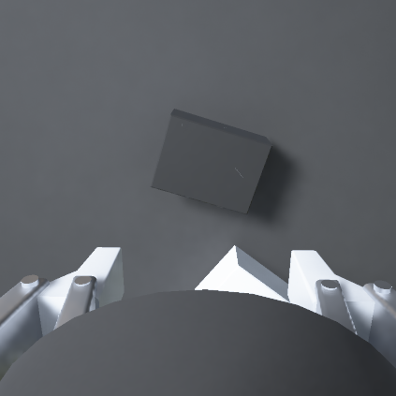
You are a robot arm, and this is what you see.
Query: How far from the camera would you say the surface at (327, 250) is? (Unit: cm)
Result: 28.5 centimetres.
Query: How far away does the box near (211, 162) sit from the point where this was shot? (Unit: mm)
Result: 234 millimetres.
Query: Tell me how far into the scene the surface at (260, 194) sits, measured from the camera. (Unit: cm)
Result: 27.1 centimetres.
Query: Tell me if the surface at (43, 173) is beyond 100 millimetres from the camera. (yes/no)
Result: Yes.
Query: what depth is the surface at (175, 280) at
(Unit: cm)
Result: 29.6 centimetres.
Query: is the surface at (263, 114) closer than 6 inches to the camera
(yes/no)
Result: No.
